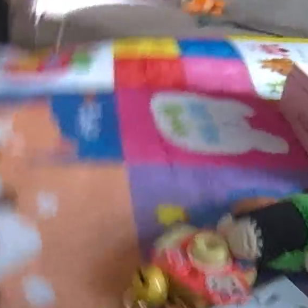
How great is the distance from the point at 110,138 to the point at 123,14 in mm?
1231

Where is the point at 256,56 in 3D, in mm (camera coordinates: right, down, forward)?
(152, -155, 591)

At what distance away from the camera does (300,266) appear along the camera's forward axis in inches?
8.19

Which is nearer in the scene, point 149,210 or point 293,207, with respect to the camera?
point 293,207

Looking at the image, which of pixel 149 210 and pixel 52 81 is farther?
pixel 52 81

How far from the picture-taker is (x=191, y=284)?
0.600 ft

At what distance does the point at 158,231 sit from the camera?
9.83 inches

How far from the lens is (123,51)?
0.561 meters

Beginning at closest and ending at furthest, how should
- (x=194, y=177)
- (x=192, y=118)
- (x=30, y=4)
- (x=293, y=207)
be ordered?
(x=293, y=207) < (x=194, y=177) < (x=192, y=118) < (x=30, y=4)

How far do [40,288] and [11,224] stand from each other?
5.9 centimetres

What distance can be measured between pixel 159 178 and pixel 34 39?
1.652 metres

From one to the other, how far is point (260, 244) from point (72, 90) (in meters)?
0.321

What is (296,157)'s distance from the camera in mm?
363

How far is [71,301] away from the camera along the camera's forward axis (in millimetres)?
189

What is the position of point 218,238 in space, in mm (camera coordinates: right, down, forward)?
(35, 45, 208)

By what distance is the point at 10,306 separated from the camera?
7.15 inches

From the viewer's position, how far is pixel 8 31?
6.727 ft

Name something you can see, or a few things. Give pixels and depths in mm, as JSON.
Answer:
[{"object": "small red toy", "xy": [198, 267], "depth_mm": 193}]
